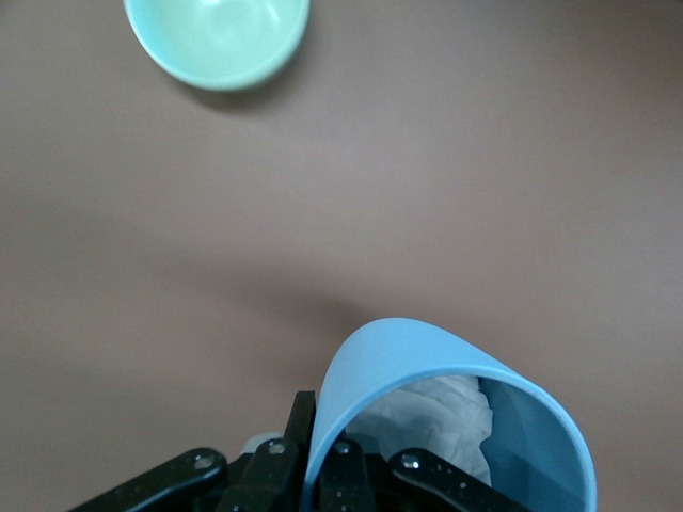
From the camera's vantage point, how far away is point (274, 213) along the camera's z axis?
37.8cm

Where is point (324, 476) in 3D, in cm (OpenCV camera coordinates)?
(-0.5, 5.4, 10.3)

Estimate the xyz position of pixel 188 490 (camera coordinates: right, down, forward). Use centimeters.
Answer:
(-3.8, 5.6, 10.1)

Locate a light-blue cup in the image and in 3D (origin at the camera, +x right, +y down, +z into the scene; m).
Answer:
[411, 350], at (0.021, 0.029, 0.132)

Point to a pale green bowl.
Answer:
(216, 36)

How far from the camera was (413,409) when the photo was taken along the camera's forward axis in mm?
167

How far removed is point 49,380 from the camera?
15.36 inches

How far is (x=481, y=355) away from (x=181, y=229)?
0.317 m

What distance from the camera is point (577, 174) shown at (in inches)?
15.08

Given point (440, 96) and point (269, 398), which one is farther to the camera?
point (269, 398)

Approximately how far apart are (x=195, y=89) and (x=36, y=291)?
238mm

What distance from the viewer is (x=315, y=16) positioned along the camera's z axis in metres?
0.358

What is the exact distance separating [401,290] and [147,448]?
292 millimetres

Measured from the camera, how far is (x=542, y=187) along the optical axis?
38.3 cm

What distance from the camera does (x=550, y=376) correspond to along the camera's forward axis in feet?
1.331

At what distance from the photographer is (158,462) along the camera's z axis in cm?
40.3

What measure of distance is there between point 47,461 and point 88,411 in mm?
66
